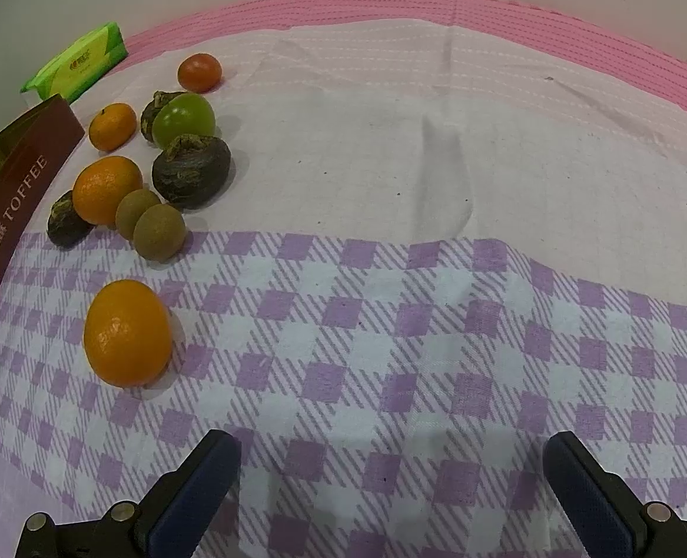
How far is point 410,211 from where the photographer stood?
0.487 feet

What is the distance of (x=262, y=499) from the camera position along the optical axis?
0.327 ft

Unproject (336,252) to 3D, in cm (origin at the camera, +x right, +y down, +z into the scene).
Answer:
(-0.3, -1.0, 14.2)

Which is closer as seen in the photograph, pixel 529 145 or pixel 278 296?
pixel 278 296

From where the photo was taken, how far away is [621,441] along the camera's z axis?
0.091 metres

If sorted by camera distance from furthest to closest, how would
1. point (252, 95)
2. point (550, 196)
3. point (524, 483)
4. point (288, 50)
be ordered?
point (288, 50) > point (252, 95) > point (550, 196) > point (524, 483)

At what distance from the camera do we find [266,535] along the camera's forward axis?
0.306 feet

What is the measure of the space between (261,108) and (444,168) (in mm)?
124

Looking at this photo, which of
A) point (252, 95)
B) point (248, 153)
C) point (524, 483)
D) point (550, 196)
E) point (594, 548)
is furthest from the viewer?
point (252, 95)

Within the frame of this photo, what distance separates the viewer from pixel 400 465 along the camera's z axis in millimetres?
97

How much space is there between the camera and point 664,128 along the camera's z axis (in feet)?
0.581

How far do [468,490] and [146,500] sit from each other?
0.085 meters

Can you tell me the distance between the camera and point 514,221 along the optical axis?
14.0 centimetres

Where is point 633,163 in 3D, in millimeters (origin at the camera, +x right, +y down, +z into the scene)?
(168, -78, 157)

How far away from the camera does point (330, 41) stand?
25.1 centimetres

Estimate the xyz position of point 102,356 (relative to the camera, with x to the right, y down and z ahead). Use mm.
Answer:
(-85, 23, 104)

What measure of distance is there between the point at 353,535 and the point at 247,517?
36 mm

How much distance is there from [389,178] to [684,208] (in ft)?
0.582

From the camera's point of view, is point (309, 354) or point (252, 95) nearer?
point (309, 354)

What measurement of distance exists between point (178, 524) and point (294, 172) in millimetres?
151

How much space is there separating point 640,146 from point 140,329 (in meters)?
0.283

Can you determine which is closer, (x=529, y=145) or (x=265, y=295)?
(x=265, y=295)

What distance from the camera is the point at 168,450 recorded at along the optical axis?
0.362 ft
